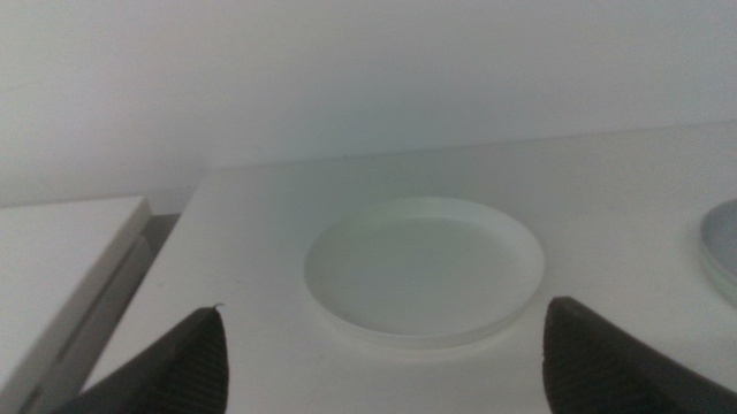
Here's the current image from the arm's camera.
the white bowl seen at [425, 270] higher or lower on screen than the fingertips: higher
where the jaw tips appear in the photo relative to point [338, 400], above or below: above
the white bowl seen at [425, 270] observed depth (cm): 41.1
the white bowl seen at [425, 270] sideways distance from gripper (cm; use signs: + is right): 4.1
